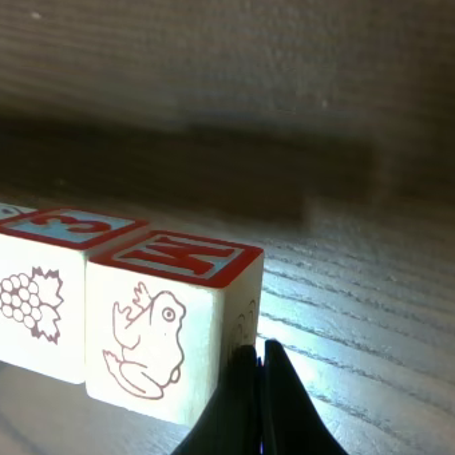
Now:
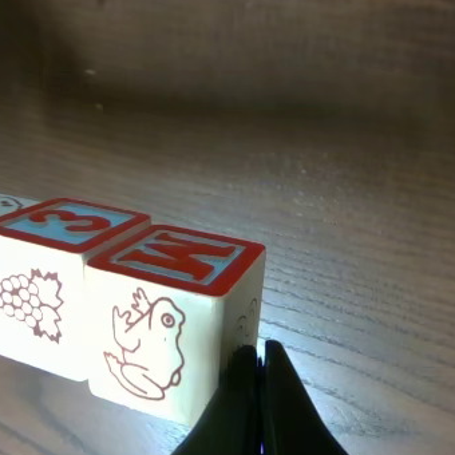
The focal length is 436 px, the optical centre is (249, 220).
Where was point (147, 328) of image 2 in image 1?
moved
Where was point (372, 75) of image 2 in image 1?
out of view
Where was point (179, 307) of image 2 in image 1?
moved
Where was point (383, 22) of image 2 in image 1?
out of view
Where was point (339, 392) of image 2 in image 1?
[363, 416]
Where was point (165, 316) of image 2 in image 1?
moved
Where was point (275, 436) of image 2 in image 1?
on the gripper
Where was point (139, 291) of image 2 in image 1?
moved
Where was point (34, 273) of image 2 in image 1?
moved
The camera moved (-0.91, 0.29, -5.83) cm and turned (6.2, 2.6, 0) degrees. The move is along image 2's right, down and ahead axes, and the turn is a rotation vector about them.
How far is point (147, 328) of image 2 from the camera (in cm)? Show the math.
Match in image 1: it moved, so can't triangulate
Estimated depth ≈ 8.0 cm
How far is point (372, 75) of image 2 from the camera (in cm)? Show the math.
Match in image 1: out of view, so can't triangulate
Estimated depth ≈ 18.6 cm
